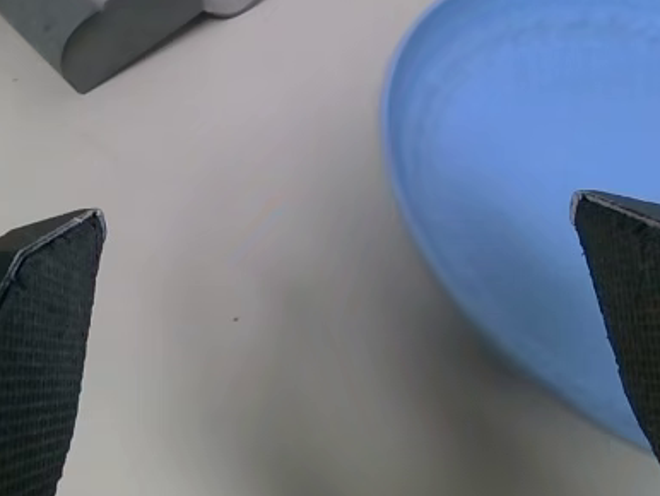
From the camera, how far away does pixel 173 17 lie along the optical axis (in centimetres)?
23.4

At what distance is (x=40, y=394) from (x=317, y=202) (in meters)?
0.140

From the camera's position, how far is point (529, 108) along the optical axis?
0.774 ft

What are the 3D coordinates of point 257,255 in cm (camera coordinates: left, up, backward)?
(2.1, -0.2, -19.5)

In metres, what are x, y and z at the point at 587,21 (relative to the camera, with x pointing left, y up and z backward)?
(-0.100, 0.089, -0.265)

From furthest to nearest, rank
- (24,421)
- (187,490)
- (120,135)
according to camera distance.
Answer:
(120,135) → (187,490) → (24,421)

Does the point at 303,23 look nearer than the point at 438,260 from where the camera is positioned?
No

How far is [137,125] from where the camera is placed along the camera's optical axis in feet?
0.719

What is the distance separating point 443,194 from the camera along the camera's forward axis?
0.205m

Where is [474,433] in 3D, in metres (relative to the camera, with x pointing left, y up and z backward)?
(-0.035, -0.045, -0.173)

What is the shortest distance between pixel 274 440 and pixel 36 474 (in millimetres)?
99

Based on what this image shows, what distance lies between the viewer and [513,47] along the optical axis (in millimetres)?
250

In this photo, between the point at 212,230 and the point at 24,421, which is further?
the point at 212,230

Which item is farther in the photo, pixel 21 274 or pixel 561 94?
pixel 561 94

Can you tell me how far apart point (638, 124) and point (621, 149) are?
0.054 feet

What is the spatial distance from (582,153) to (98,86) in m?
0.166

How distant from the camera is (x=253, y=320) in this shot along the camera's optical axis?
0.185 meters

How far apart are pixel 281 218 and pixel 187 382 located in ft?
0.188

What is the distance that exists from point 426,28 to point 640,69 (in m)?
0.086

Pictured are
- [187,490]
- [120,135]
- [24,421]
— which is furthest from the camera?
[120,135]

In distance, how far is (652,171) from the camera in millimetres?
230

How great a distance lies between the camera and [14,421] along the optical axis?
0.068 meters

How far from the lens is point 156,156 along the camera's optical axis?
213mm
